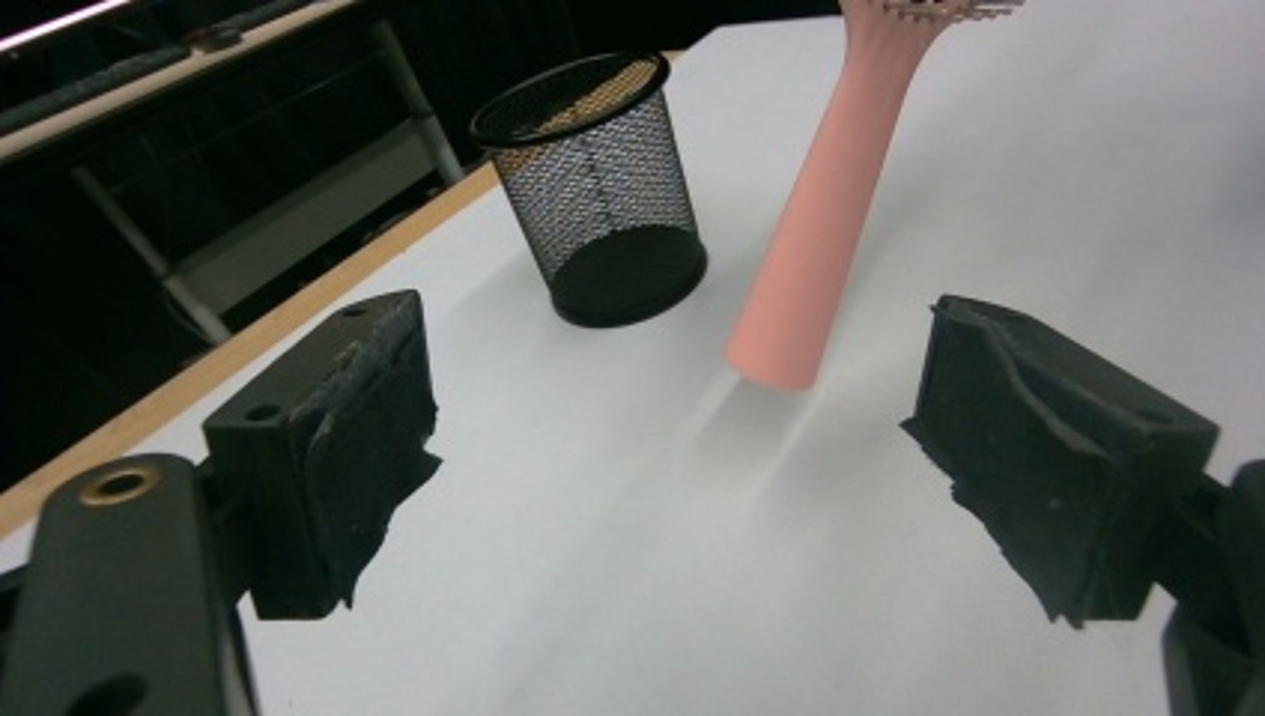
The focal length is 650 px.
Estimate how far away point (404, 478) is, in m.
0.09
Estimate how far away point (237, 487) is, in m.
0.07
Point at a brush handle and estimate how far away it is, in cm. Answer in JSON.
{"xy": [774, 350], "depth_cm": 20.5}
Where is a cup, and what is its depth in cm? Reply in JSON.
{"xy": [574, 132], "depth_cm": 25.3}
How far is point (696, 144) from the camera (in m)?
0.45
